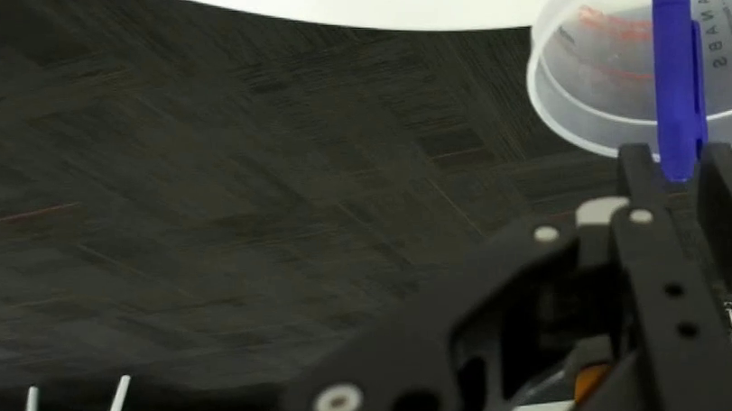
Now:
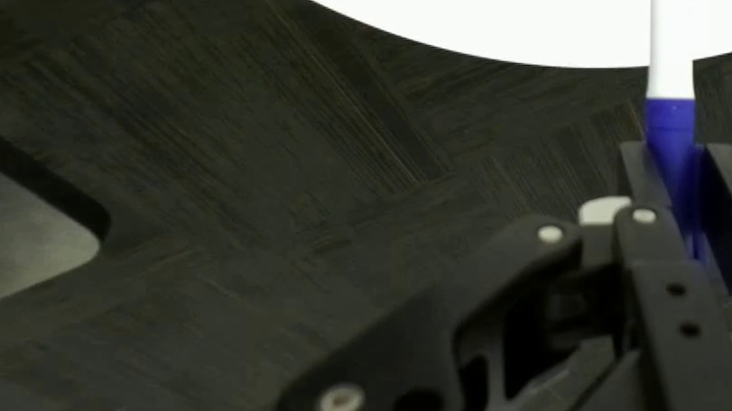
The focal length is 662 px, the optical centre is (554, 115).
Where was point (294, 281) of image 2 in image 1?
[231, 118]
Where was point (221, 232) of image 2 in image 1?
[150, 62]
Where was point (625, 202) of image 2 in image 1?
on the gripper
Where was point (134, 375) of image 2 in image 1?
[80, 181]
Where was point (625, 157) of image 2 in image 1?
on the gripper
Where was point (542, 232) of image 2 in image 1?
on the gripper
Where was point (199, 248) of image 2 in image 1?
[128, 73]
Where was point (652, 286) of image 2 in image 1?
on the gripper
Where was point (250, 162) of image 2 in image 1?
out of view
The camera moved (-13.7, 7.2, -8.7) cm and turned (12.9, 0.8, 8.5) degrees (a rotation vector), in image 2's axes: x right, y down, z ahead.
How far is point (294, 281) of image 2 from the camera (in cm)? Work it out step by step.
Match in image 1: (231, 118)
Lens distortion: small
Corrected for the turn = (231, 118) rotated by (-12.9, -0.8, -8.5) degrees = (223, 321)
Shift in x = 223 − 294 = -71 px
Pixels from centre = 223 − 554 = -331 px
Depth = (focal length × move right − pixels from centre × move ahead) / shift = (662 × (-13.7) − (-331) × (-8.7)) / (-71) = (-9069.4 − 2879.7) / (-71) = -11949.1 / (-71) = 168.3 cm
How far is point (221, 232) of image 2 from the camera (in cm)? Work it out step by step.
Match in image 1: (150, 62)
Lens distortion: small
Corrected for the turn = (150, 62) rotated by (-12.9, -0.8, -8.5) degrees = (138, 275)
Shift in x = 138 − 221 = -83 px
Pixels from centre = 138 − 554 = -416 px
Depth = (focal length × move right − pixels from centre × move ahead) / shift = (662 × (-13.7) − (-416) × (-8.7)) / (-83) = (-9069.4 − 3619.2) / (-83) = -12688.6 / (-83) = 152.9 cm
